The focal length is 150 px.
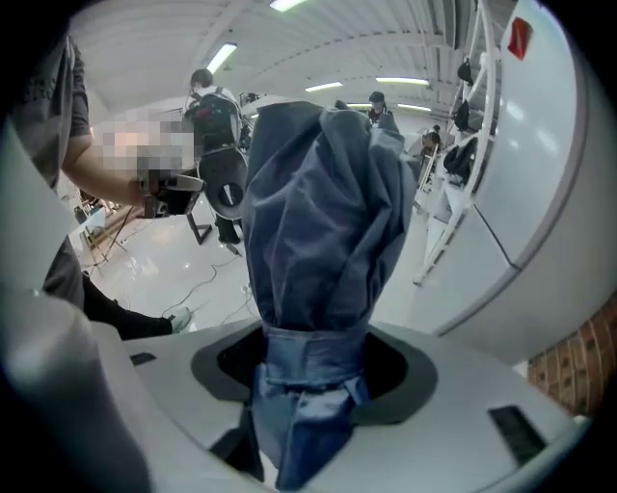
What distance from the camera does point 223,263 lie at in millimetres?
1140

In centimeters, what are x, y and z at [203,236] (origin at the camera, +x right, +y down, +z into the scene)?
(-115.7, -11.1, 137.9)

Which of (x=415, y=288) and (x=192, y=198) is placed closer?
(x=192, y=198)

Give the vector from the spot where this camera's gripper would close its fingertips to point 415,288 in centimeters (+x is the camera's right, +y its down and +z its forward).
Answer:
(76.8, 24.9, 79.0)

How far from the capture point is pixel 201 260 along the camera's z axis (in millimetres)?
1177

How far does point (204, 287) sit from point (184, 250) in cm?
72.9

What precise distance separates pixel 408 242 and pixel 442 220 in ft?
1.999

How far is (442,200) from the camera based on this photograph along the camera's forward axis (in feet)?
4.056

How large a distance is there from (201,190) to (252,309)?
770mm

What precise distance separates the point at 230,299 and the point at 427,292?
4.025ft

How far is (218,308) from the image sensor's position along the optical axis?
0.816 meters

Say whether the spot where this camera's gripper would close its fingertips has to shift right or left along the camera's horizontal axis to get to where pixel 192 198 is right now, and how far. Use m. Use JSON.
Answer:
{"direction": "left", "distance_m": 0.243}

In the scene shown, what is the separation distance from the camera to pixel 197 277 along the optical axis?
1.018 meters

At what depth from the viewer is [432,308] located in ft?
1.773

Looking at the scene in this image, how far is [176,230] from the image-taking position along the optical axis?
5.554ft

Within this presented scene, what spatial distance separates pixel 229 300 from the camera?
2.831 feet

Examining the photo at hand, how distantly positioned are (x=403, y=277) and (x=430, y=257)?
264 mm

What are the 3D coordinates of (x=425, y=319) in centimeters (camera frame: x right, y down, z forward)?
(56.0, 35.4, 55.6)

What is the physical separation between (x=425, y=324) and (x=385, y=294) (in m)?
0.371

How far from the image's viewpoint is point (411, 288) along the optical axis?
903 mm

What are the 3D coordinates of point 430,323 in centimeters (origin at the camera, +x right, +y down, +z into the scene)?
(53.2, 34.0, 49.3)
